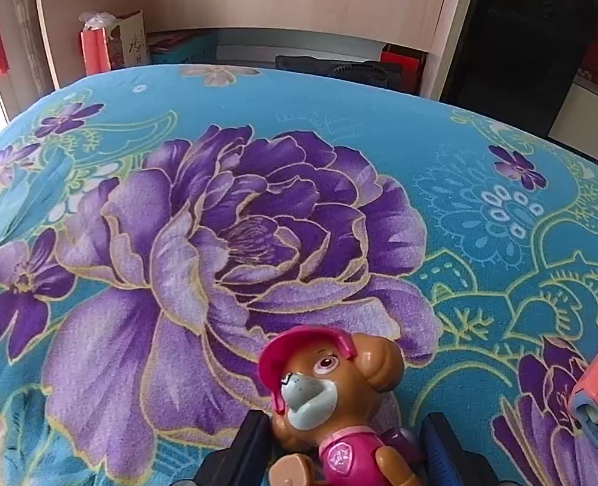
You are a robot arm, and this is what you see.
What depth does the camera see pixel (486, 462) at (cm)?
7.5 cm
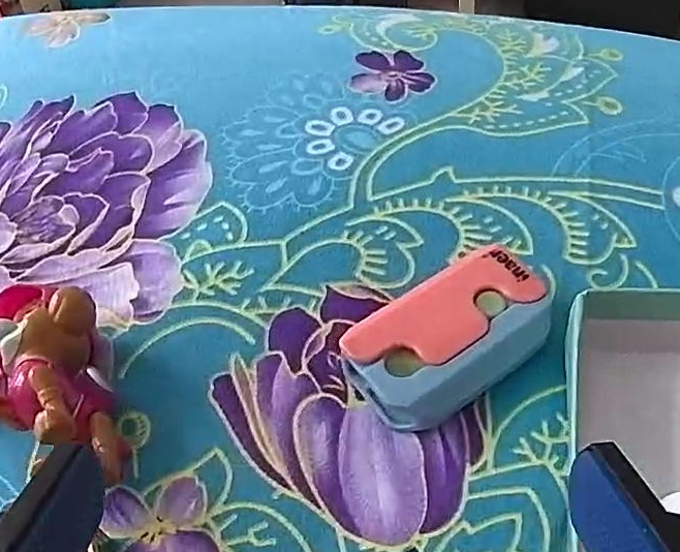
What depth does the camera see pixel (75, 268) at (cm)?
25.6 cm
